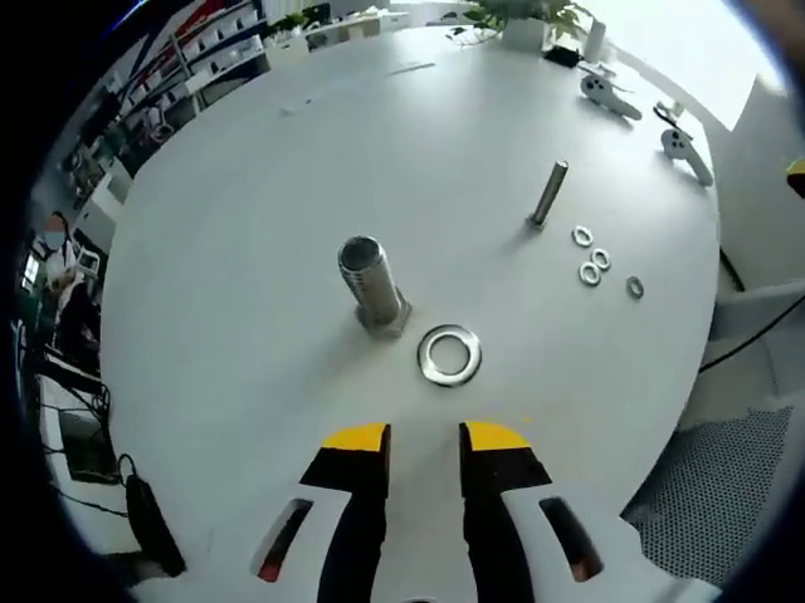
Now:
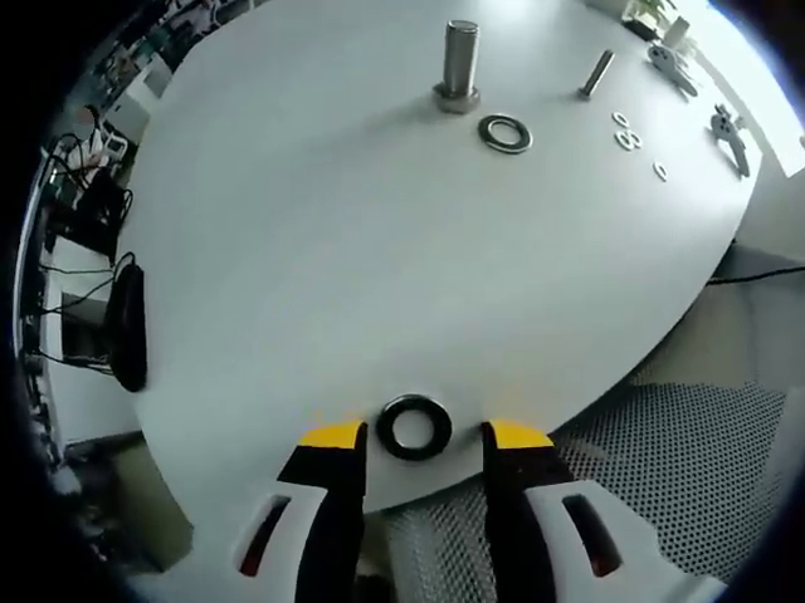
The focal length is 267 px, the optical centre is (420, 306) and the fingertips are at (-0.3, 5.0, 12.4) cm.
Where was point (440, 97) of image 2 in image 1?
[367, 326]
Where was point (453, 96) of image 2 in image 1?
[378, 323]
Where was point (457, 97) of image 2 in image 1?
[383, 323]
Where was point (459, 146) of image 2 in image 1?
[402, 387]
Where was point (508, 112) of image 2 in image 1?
[449, 310]
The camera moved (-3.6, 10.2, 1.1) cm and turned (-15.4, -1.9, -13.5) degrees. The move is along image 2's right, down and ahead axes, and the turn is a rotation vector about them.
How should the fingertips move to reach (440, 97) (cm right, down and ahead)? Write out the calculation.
In image 1: (367, 326)
Lens distortion: too large to triangulate
Depth by eye ≈ 13.5 cm
Right of the camera ≈ 1.3 cm
Down from the camera ≈ -13.8 cm
From the fingertips = (right, down, depth) − fingertips = (1.3, -13.8, 13.5) − (-0.3, 5.0, 12.4) = (1.6, -18.8, 1.1) cm
Is that point where the fingertips would close? no
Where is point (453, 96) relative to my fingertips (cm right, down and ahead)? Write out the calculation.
In image 1: (378, 323)
Lens distortion: too large to triangulate
Depth by eye ≈ 13.3 cm
Right of the camera ≈ 2.1 cm
Down from the camera ≈ -13.8 cm
From the fingertips = (right, down, depth) − fingertips = (2.1, -13.8, 13.3) − (-0.3, 5.0, 12.4) = (2.4, -18.8, 0.9) cm
Is that point where the fingertips would close? no
